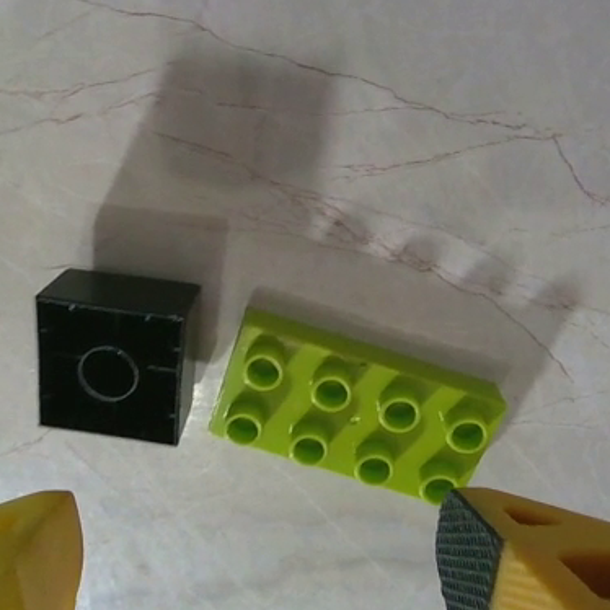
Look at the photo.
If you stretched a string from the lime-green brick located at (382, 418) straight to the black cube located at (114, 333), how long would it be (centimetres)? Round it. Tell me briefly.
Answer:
roughly 6 cm
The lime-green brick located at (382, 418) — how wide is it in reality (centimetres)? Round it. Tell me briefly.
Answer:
roughly 3 cm
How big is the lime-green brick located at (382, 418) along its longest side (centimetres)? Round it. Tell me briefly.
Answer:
around 6 cm
